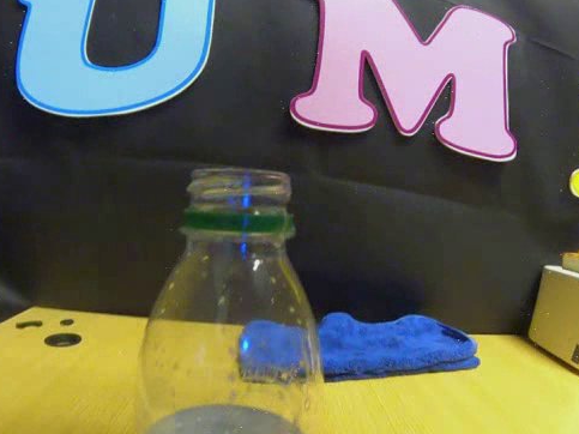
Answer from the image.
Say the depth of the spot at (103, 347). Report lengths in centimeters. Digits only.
38.6
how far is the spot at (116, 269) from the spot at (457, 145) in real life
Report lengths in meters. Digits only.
0.514
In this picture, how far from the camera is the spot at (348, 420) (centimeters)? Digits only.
29.9
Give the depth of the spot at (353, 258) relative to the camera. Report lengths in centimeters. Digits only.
51.3
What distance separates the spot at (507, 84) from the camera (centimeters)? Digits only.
52.1
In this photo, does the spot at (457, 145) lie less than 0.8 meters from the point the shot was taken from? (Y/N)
Y
